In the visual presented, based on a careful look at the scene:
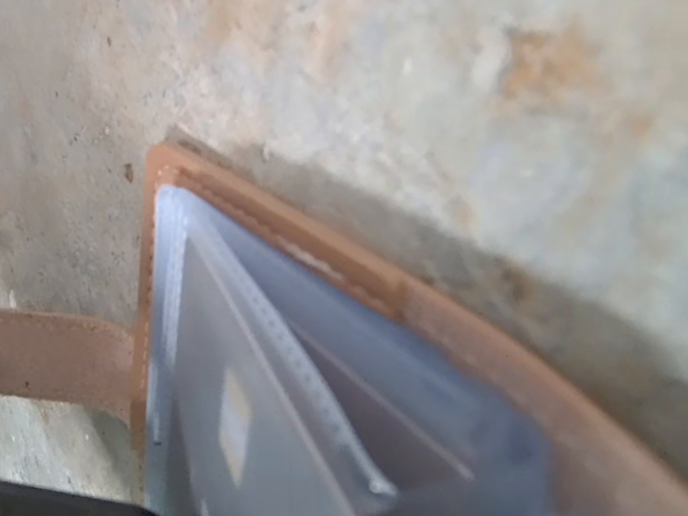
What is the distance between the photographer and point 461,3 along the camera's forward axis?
0.217 ft

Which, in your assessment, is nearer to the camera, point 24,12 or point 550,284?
point 550,284

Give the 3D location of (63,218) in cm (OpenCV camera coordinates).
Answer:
(-7.3, -0.9, 16.2)

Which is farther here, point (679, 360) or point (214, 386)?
point (214, 386)

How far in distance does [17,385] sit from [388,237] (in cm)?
9.9

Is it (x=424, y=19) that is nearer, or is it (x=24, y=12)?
(x=424, y=19)

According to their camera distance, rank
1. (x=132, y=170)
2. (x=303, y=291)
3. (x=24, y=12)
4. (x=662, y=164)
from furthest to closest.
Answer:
1. (x=24, y=12)
2. (x=132, y=170)
3. (x=303, y=291)
4. (x=662, y=164)

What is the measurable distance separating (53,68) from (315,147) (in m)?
0.098

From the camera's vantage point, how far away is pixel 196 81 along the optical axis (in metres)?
0.102

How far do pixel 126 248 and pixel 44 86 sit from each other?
0.177 ft

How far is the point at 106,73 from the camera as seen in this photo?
0.417ft

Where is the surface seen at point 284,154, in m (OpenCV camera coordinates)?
(-0.009, -0.013, 0.089)

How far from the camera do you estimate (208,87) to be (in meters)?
0.100

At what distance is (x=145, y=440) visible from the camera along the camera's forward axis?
13.2 centimetres

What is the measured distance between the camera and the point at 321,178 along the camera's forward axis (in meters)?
0.085

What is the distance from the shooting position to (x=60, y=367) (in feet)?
0.451

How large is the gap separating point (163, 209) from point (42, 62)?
2.87 inches

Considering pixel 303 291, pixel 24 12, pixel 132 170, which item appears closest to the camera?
pixel 303 291

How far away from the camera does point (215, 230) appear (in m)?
0.097

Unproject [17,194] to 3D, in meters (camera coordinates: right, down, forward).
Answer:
(-0.102, -0.018, 0.190)

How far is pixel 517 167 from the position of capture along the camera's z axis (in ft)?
0.214

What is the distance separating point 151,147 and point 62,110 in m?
0.049

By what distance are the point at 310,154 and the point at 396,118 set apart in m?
0.015
